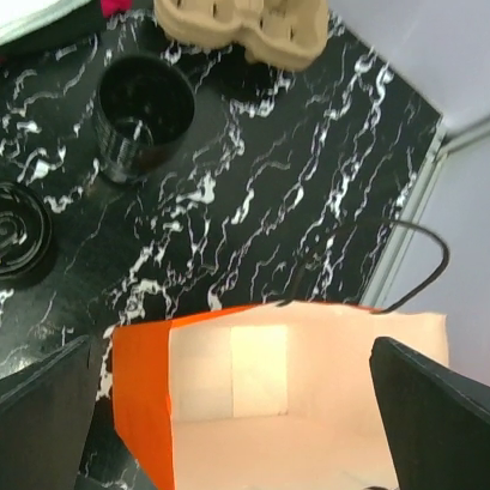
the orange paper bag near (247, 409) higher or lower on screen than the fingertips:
Lower
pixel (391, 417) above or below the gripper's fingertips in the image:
Below
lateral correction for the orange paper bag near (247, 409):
Right
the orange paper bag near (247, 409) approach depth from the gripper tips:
17cm
